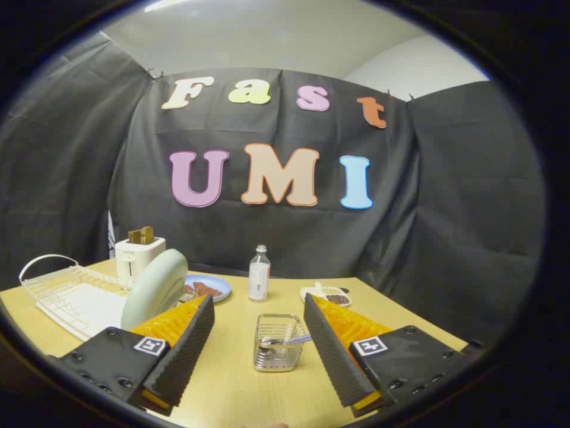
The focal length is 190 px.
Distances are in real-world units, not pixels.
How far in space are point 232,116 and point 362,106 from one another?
75.3cm

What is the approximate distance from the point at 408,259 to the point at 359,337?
106.9cm

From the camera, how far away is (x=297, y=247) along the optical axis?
0.881 meters

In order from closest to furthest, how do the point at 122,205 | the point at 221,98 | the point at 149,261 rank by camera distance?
the point at 149,261 < the point at 122,205 < the point at 221,98

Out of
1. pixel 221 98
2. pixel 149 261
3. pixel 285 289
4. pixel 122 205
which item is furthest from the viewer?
pixel 221 98

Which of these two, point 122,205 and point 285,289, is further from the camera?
point 122,205

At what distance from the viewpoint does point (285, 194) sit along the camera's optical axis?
877 millimetres

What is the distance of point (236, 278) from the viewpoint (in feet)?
2.323

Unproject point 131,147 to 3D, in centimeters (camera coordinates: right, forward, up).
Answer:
(-76.8, 70.5, 41.0)

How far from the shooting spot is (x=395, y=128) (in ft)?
3.035

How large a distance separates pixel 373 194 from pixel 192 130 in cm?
97.0

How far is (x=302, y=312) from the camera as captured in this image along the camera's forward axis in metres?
0.472

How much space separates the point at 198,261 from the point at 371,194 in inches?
36.65

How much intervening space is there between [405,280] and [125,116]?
1.857 m

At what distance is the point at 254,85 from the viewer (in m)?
0.843

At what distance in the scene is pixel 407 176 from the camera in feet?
3.037

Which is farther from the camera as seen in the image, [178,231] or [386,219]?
[386,219]

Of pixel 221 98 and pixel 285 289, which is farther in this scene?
pixel 221 98

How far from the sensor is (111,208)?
2.248 feet

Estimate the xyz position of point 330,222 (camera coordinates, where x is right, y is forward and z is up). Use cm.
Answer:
(21.4, 89.4, -4.5)

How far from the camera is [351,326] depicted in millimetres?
89

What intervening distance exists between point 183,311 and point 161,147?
97.2 cm

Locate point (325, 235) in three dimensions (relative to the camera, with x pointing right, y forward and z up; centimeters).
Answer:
(19.1, 88.8, -11.1)
